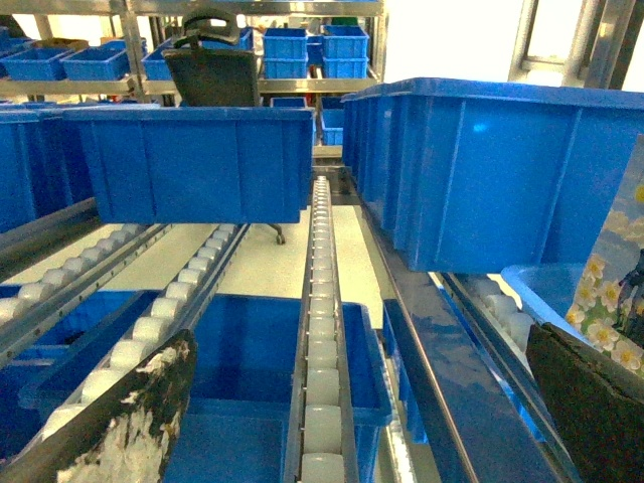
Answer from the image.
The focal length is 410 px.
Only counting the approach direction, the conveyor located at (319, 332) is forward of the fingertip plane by 7.2 inches.
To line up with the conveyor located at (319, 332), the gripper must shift left.
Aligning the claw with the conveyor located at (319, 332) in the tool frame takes 0.7 inches to the left and 6.4 inches down.
